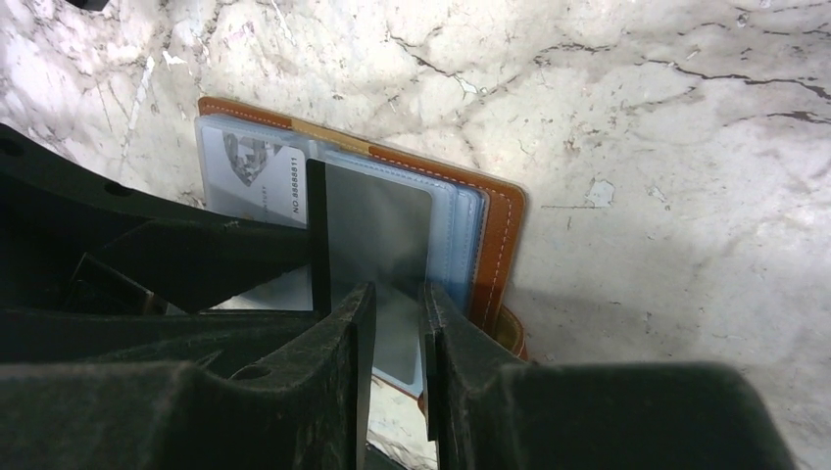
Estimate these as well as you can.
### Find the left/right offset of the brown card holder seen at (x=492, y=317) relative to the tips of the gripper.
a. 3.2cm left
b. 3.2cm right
b. 3.2cm right

